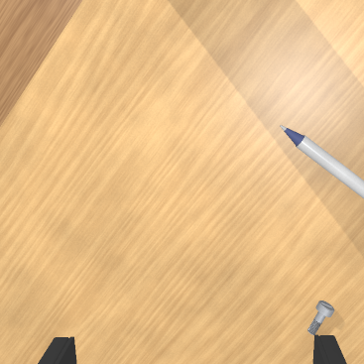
Operator: Work out how much the end effector should move sideways and vertically to point at the pen. Roughly is fine.
Robot: Adjust 4 inches right and 1 inch up.
Operator: how far do I still have to push forward to be even with the pen
Roughly is fine.
Robot: 4 inches or so.
Operator: Is the bolt left or right of the gripper, and by how much? Roughly is fine.
Robot: Roughly 3 inches right.
Operator: Report the depth value at the bolt. Roughly is fine.
Robot: About 11 inches.
